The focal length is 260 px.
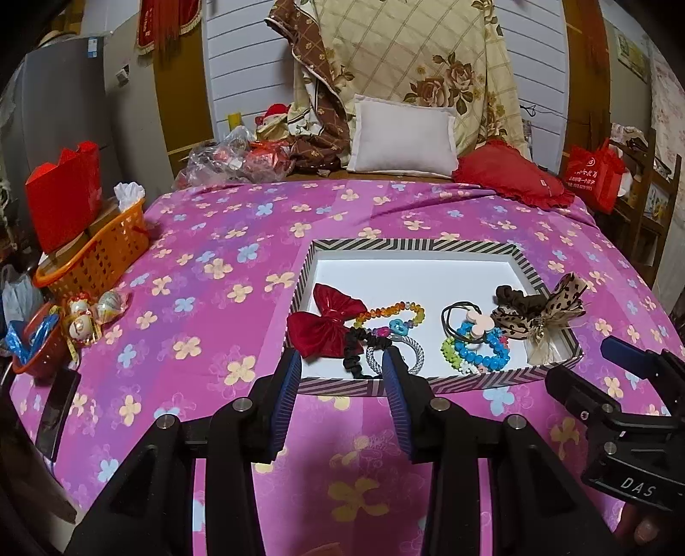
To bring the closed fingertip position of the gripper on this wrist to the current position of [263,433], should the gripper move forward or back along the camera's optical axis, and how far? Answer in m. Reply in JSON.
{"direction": "back", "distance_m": 0.064}

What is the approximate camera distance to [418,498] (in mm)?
154

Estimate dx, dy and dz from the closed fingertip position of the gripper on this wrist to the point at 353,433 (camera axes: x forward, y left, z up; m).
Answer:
(0.076, -0.010, -0.095)

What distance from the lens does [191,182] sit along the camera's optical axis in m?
0.74

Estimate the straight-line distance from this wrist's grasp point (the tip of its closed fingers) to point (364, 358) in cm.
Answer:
14.3

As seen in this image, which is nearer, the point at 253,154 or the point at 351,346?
the point at 351,346

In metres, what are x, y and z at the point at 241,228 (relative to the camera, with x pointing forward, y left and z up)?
(0.516, 0.214, 0.123)

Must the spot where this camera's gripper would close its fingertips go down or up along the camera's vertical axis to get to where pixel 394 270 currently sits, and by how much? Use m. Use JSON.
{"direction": "up", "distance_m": 0.058}

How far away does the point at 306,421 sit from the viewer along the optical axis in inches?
8.54

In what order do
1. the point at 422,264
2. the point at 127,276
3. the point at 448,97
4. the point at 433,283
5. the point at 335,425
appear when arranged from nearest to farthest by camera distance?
the point at 335,425, the point at 433,283, the point at 422,264, the point at 127,276, the point at 448,97

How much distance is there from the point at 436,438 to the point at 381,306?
25.9 centimetres

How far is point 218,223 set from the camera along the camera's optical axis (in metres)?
0.55

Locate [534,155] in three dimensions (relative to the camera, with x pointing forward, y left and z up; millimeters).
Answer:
(898, -919, 631)

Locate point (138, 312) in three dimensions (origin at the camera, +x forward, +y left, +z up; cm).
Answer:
(33.1, 33.0, -4.1)

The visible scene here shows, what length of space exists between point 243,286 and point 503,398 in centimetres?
36.4

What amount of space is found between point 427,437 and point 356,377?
0.18m

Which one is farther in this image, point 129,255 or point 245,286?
point 129,255

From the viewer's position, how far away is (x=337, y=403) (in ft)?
0.76

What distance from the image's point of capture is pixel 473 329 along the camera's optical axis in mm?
258

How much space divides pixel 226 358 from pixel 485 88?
45.66 inches

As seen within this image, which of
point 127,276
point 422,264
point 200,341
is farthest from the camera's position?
point 127,276

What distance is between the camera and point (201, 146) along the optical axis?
31.66 inches

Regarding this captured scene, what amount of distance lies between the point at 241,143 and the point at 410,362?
3.268 ft

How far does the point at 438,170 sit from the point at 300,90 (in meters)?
0.62

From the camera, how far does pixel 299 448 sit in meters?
0.20

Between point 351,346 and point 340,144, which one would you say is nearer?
point 351,346

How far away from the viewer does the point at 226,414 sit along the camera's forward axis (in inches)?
2.70
